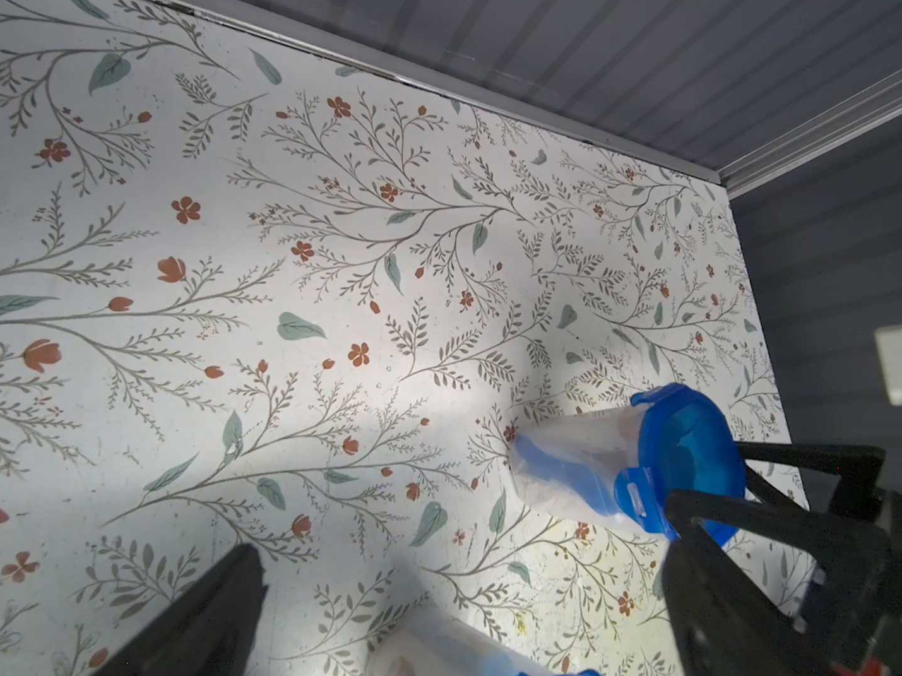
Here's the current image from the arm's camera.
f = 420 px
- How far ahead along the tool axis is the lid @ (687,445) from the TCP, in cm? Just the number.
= 12.0
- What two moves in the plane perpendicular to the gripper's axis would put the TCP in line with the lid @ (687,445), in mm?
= right 130 and down 77
